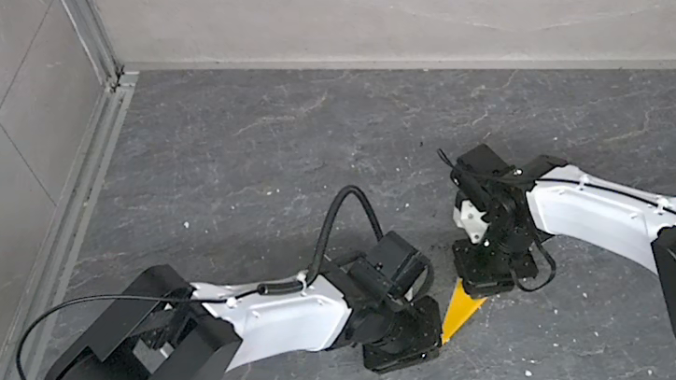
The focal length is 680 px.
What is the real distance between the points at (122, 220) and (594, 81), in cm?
82.4
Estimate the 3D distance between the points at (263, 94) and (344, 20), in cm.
19.2
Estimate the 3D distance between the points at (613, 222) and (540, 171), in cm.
13.0
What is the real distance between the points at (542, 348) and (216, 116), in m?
0.651
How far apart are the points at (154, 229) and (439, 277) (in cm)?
43.2
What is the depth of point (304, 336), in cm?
61.6
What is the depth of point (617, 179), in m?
1.081
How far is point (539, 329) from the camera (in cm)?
92.2
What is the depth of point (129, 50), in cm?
125.0
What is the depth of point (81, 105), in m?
1.214
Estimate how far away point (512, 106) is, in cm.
118.1
